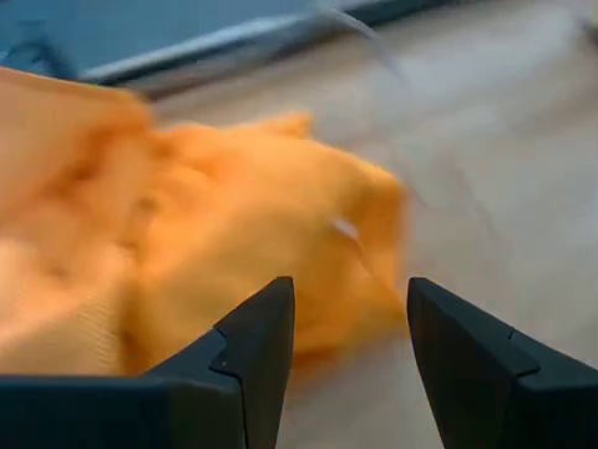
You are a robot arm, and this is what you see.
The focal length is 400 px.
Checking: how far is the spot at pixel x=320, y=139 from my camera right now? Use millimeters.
301
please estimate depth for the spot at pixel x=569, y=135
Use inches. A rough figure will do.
13
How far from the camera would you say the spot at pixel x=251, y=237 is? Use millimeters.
183
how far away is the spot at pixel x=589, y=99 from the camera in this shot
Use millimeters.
334
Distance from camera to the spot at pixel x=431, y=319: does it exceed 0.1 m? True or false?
False.
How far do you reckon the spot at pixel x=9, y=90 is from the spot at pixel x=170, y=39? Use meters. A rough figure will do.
0.17
